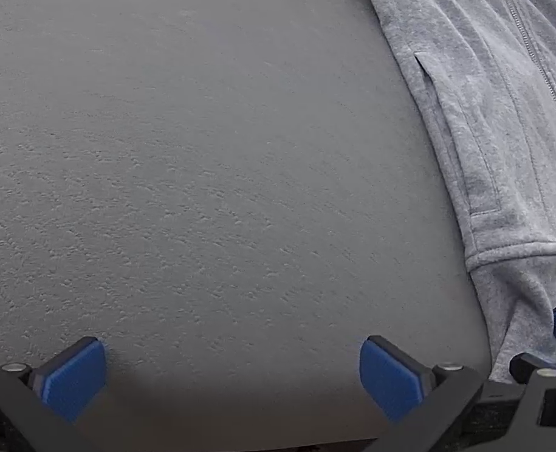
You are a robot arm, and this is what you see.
Q: distance from camera to the point at (352, 393)? Answer in a sentence.
A: It's about 174 mm away.
Q: Between the point at (349, 98) and the big grey table at (110, 133), which is at greater depth? Answer in a sentence.
A: That would be the point at (349, 98).
Q: Distance of the point at (343, 382) from the lens? Tell me briefly.
A: 174 mm.
Q: Is the point at (451, 157) out past 100 mm from the camera? Write 1 for yes and 0 for no.
A: 1
Q: I'd like the distance from the camera to the point at (242, 61). Tell me briefly.
A: Somewhere near 210 mm.
Q: Is the point at (56, 289) nearer the camera than the point at (303, 62), or is it the reverse? Answer in a sentence.
A: The closer one is the point at (56, 289).
Q: In the actual world, the point at (242, 61) is how far from the big grey table at (110, 133)? Tell me briefly.
A: About 76 mm, straight-line.
Q: I'm wondering how far the point at (343, 382) is from the point at (56, 289). Tell me briefly.
A: Around 115 mm.
